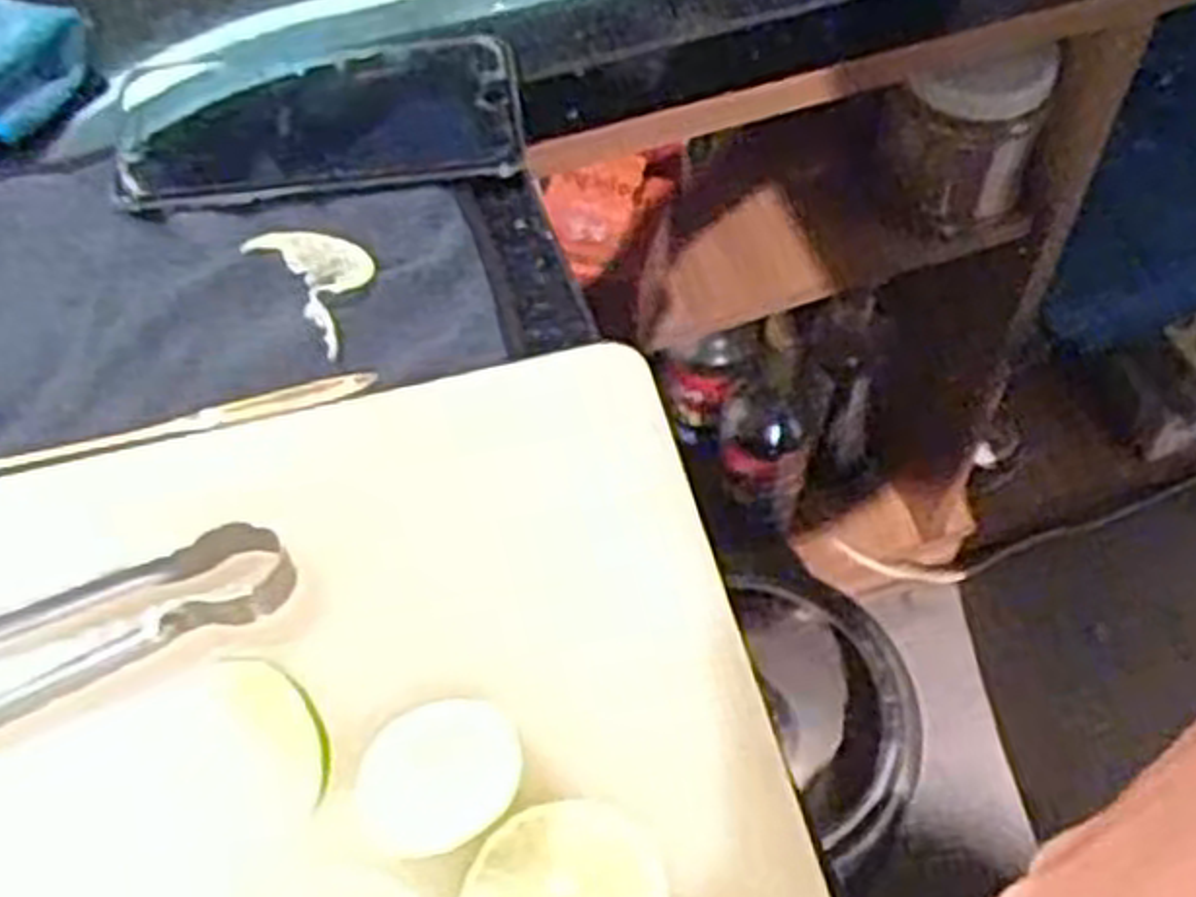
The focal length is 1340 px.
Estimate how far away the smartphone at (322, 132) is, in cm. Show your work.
Edges: (116, 156), (522, 111)
Actual size parallel to the image plane ≈ 15.8 cm
Apparent size = sqrt((522 - 116)^2 + (156 - 111)^2) = 408 px
Distance from the camera = focal length * actual size / apparent size = 1340 * 15.8 / 408 = 51.9 cm
